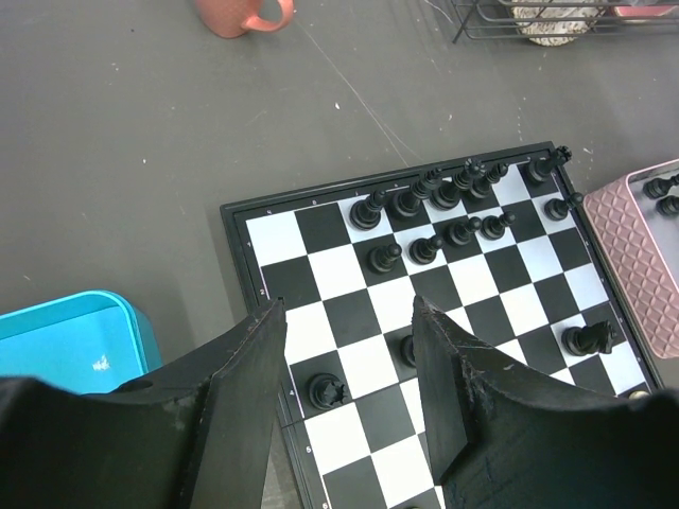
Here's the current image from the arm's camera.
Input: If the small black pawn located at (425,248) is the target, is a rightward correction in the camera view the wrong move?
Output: no
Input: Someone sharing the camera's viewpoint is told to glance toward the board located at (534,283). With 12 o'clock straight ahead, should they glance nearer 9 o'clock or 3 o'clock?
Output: 3 o'clock
